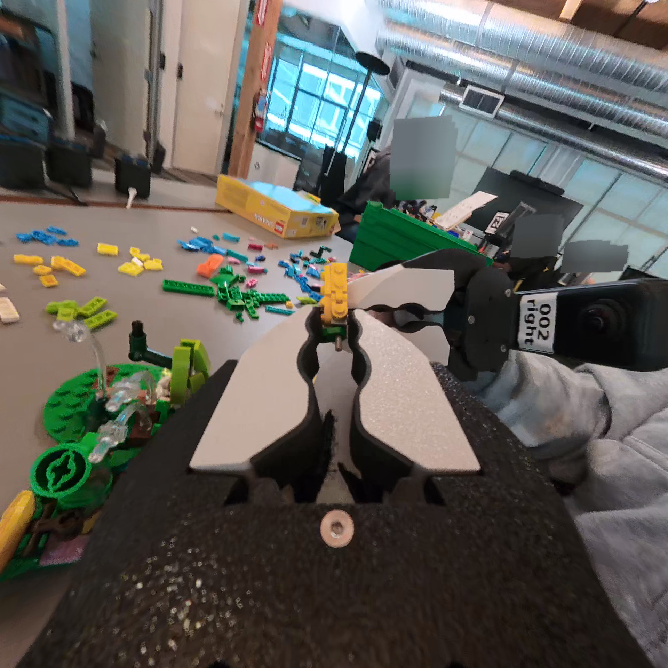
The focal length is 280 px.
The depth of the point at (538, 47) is 339 centimeters.
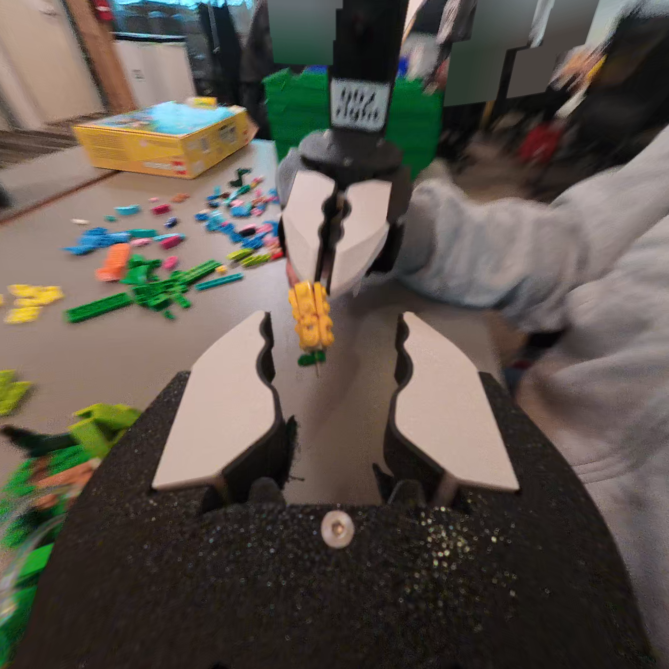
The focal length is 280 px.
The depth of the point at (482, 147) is 353 centimeters.
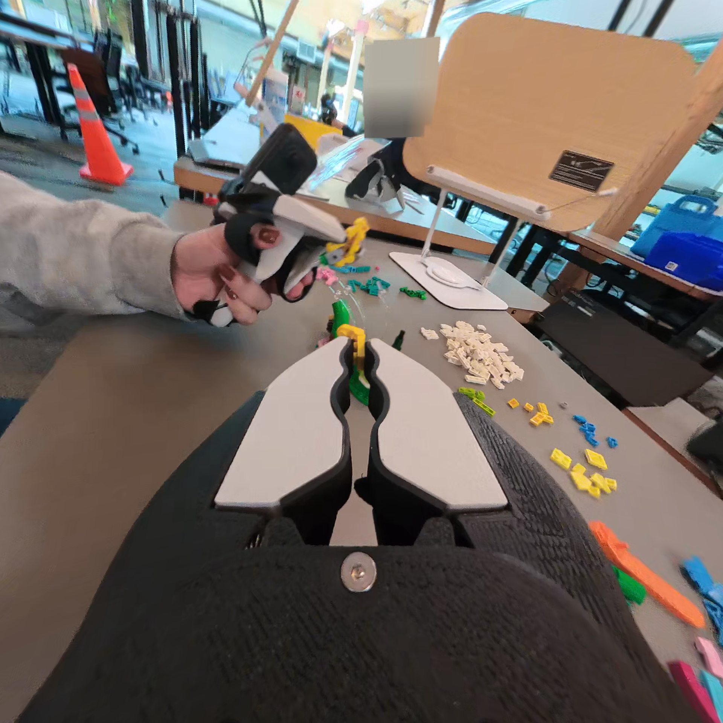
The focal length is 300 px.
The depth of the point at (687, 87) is 38 centimeters.
